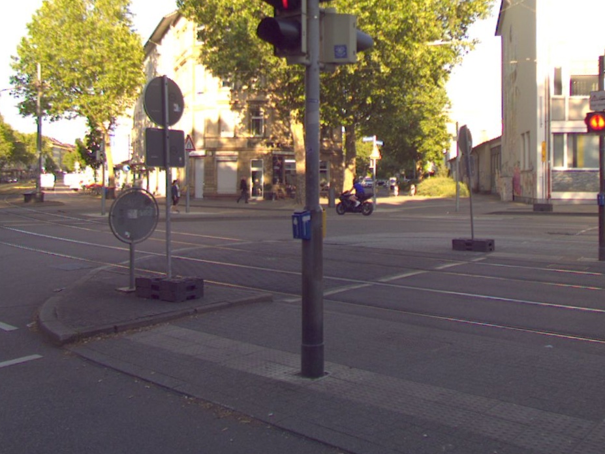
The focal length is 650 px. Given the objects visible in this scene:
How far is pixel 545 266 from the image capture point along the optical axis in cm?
1137

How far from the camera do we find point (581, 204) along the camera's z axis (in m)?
33.7

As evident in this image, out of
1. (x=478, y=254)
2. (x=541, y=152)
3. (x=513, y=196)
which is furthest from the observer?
(x=513, y=196)

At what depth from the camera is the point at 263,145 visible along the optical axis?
1909 inches

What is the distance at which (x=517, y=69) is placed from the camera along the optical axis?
39177 mm

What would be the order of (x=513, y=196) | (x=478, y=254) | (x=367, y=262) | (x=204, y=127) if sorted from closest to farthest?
(x=367, y=262) < (x=478, y=254) < (x=513, y=196) < (x=204, y=127)

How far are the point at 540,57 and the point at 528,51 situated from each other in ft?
7.60

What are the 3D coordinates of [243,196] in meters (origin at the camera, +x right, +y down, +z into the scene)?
(-3.99, -2.06, 44.19)

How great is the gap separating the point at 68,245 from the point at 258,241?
462 cm

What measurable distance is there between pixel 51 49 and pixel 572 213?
46141mm

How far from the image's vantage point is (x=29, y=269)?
11.2 m

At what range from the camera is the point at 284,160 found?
163 ft

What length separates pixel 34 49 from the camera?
200 ft

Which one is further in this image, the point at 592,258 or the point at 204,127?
the point at 204,127

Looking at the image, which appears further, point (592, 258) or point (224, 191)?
point (224, 191)

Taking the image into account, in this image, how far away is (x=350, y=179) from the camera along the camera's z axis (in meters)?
45.8

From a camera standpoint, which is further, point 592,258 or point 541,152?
point 541,152

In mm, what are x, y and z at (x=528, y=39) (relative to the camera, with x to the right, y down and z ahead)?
(12727, -10220, 35487)

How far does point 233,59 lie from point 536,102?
1602 cm

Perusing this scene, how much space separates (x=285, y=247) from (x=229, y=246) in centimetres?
136

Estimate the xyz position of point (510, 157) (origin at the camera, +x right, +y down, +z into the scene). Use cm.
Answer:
(1371, -448, 4238)

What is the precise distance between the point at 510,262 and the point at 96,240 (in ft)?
35.7

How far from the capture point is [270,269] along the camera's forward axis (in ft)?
37.0
